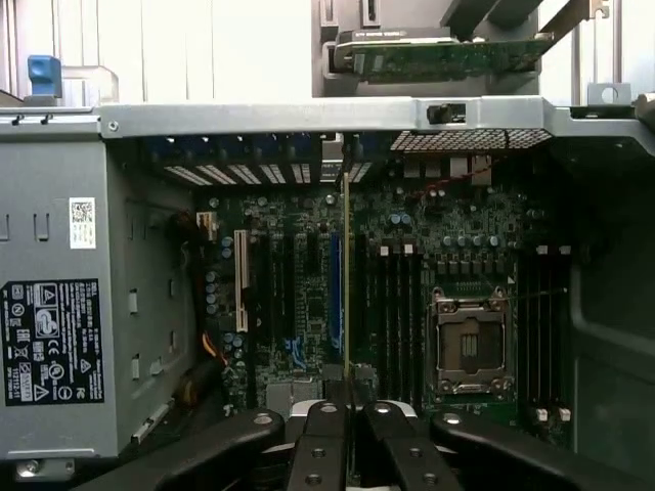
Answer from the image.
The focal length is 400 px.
Q1. Pick the farther one: the point at 624,124 or the motherboard at 297,297.
A1. motherboard at 297,297

Q2. Which is nearest the camera out of the point at 169,167 and the point at 122,106?
A2. point at 122,106

Q3. Depth reading at the point at 258,184? In cm, please. A rough figure will do.
A3. 35

Q4. From the camera, how far is the point at 95,371? In cm, please. A rough figure will do.
A4. 21

Q5. Compute the depth of the point at 309,239 in camera coordinates. In cm, please. A rough figure will do.
A5. 35

